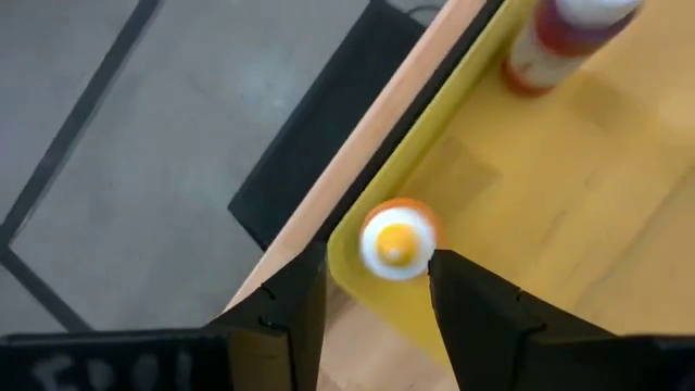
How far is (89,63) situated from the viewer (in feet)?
4.248

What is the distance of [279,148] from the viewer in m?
0.589

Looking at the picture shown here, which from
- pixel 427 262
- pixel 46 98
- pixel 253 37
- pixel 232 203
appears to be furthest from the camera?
pixel 46 98

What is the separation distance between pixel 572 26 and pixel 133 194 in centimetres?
140.5

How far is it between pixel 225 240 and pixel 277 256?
1.011 meters

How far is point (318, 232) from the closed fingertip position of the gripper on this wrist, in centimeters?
11.7

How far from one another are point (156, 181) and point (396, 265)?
1.306 metres

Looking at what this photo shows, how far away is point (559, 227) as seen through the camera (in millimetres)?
208

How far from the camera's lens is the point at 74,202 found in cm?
129.4

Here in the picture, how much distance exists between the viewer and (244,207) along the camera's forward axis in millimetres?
598

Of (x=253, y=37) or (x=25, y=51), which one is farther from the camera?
(x=25, y=51)

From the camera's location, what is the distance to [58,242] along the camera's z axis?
130.4 cm

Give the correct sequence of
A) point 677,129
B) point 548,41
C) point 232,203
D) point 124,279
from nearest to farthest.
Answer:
point 548,41
point 677,129
point 232,203
point 124,279

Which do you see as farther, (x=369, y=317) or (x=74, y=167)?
(x=74, y=167)

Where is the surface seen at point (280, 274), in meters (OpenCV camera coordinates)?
(-0.016, 0.017, 0.081)

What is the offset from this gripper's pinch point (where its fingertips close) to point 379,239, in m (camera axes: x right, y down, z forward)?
(0.000, -0.005, 0.015)

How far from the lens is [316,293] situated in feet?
0.262

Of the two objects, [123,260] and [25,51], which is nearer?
[123,260]

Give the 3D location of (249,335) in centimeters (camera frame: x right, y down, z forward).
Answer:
(-1.2, 1.6, 4.0)

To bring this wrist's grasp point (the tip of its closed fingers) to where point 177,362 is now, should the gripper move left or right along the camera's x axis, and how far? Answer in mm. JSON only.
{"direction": "left", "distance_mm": 28}

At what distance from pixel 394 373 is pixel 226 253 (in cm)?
104.1

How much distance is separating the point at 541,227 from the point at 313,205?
0.458ft

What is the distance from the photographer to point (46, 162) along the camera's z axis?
4.338ft

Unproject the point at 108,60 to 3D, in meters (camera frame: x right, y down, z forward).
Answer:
(-0.893, -0.511, 1.281)

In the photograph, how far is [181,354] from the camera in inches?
1.38

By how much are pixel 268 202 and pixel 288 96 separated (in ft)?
2.112

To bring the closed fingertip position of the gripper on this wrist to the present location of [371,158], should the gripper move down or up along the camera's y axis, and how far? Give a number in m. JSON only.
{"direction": "up", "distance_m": 0.044}
